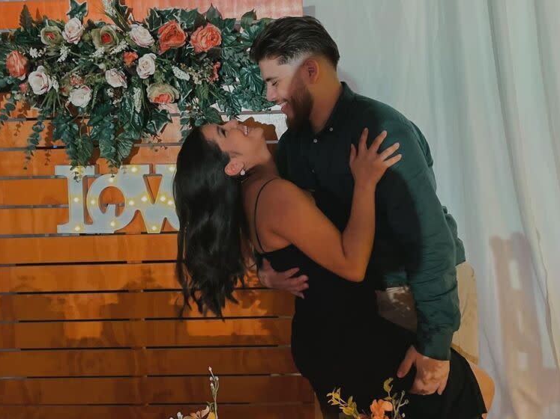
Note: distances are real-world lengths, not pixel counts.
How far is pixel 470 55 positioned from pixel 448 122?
1.08 feet

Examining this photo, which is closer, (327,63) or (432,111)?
(327,63)

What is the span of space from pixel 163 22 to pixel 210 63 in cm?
27

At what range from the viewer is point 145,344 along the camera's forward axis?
2.88 meters

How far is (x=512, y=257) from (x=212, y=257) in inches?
64.5

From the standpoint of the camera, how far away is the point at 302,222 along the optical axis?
1720 mm

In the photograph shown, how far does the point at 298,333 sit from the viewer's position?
1889mm

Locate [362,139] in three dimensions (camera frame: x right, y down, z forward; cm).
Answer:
(25, -21, 174)

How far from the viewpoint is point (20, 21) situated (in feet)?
8.70

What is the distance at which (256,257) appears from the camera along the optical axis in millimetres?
2226

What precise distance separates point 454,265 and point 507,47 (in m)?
1.36

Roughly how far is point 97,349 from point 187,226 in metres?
1.30

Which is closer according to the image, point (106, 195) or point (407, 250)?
point (407, 250)

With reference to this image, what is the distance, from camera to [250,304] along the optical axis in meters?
2.84

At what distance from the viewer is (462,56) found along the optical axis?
276cm

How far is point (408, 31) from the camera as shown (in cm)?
284

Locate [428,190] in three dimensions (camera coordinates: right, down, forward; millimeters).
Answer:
(443, -57, 1718)

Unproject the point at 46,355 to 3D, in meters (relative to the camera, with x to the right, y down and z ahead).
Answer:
(-1.19, 0.74, 2.93)

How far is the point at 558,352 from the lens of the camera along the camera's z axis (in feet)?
8.96

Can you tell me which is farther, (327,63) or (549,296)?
(549,296)

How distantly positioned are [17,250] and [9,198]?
0.26 metres
